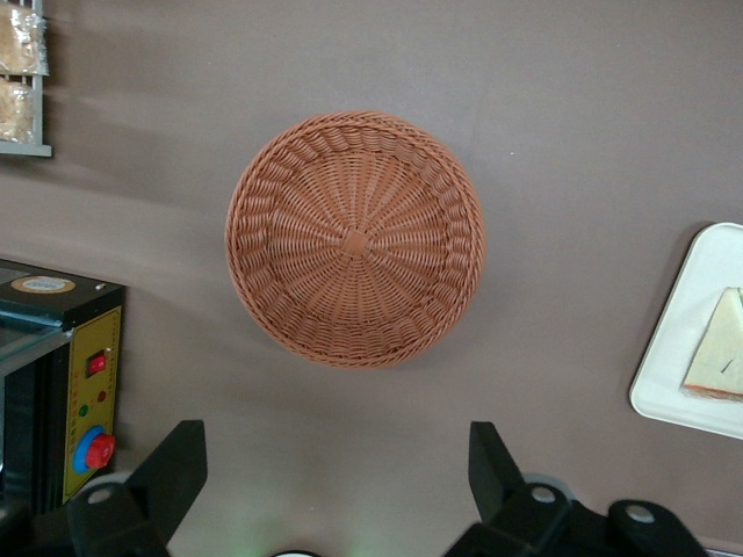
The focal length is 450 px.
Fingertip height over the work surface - 16.2 inches
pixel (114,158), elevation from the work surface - 0.0 inches
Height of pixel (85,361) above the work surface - 3.4 inches
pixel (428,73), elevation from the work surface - 0.0 inches
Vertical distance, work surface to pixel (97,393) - 2.3 inches
